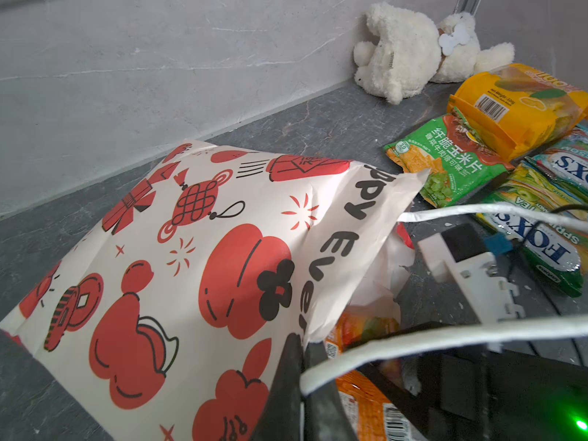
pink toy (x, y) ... can't see any pink toy
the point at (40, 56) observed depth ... 30.9 centimeters
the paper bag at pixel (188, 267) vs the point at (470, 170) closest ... the paper bag at pixel (188, 267)
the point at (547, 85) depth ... 36.4 centimeters
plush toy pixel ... (409, 50)
